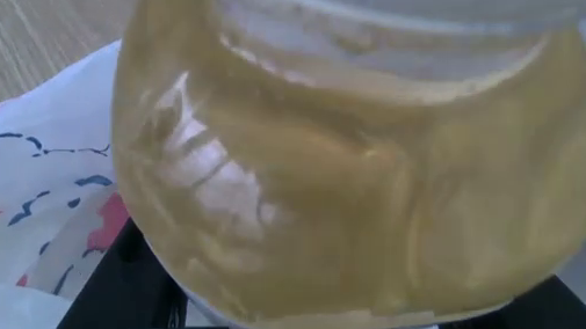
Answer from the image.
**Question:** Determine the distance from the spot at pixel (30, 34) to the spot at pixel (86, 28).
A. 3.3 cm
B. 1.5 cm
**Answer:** A. 3.3 cm

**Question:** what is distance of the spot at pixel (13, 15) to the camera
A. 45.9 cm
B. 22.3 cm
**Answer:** B. 22.3 cm

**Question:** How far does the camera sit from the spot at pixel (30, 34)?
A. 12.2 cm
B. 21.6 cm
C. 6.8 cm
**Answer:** B. 21.6 cm

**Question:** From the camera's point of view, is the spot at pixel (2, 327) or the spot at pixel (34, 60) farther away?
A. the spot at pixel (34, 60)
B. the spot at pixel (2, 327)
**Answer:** A. the spot at pixel (34, 60)

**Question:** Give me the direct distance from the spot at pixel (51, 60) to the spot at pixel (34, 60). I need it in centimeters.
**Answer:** 1.0 cm

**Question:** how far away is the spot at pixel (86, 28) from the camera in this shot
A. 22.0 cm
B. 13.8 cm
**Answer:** A. 22.0 cm

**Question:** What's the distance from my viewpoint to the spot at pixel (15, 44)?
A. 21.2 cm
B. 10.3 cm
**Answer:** A. 21.2 cm

